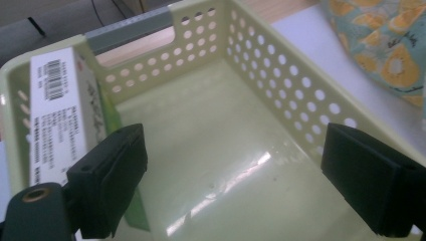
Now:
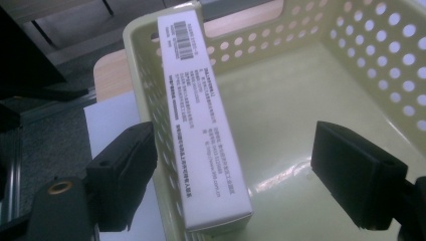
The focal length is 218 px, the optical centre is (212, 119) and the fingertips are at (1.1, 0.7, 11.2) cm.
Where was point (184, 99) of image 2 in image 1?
[47, 141]
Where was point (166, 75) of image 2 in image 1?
[32, 118]
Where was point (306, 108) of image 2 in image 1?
[212, 122]
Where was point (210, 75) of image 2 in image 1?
[77, 113]
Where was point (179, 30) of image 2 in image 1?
[53, 69]
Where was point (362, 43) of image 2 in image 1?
[248, 59]
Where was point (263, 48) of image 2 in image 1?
[168, 70]
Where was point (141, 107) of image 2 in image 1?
[10, 153]
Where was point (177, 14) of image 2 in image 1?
[52, 53]
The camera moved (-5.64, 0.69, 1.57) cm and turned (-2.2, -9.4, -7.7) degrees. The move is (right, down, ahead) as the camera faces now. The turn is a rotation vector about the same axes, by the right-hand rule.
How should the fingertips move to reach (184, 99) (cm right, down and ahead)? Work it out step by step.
Match in image 1: (47, 141)
Lens distortion: small
Without the rotation = (47, 141) rotated by (2.2, 9.4, 7.7) degrees = (97, 113)
Parallax in x = 97 - 184 = -87 px
Pixels from centre = 97 - 212 = -115 px
Depth = (focal length * move right - pixels from centre * move ahead) / parallax = (218 * (-5.64) - (-115) * 1.57) / (-87) = (-1229.52 - (-180.55)) / (-87) = -1048.97 / (-87) = 12.1 cm
Right of the camera = (x - centre x) * depth / focal length = (184 - 212) * 12.1 / 218 = -1.6 cm
Down from the camera = (y - centre y) * depth / focal length = (99 - 119) * 12.1 / 218 = -1.1 cm
Offset = (right, down, depth) - fingertips = (-1.6, -1.1, 12.1) - (1.1, 0.7, 11.2) = (-2.7, -1.8, 0.9) cm
Would the fingertips close on that exact spot? maybe
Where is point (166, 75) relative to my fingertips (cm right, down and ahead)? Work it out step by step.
Match in image 1: (32, 118)
Lens distortion: small
Without the rotation = (32, 118) rotated by (2.2, 9.4, 7.7) degrees = (87, 91)
Parallax in x = 87 - 166 = -79 px
Pixels from centre = 87 - 212 = -125 px
Depth = (focal length * move right - pixels from centre * move ahead) / parallax = (218 * (-5.64) - (-125) * 1.57) / (-79) = (-1229.52 - (-196.25)) / (-79) = -1033.27 / (-79) = 13.1 cm
Right of the camera = (x - centre x) * depth / focal length = (166 - 212) * 13.1 / 218 = -2.8 cm
Down from the camera = (y - centre y) * depth / focal length = (75 - 119) * 13.1 / 218 = -2.6 cm
Offset = (right, down, depth) - fingertips = (-2.8, -2.6, 13.1) - (1.1, 0.7, 11.2) = (-3.9, -3.3, 1.9) cm
Would the fingertips close on that exact spot? no
